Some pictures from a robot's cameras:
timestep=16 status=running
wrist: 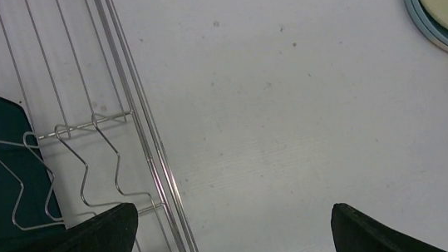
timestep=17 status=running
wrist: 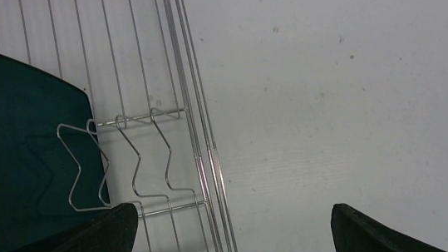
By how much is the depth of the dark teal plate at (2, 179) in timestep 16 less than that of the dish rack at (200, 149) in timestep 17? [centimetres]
10.4 centimetres.

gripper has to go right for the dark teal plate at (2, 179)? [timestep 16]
No.

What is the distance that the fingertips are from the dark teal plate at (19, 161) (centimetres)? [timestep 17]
About 23.3 centimetres.

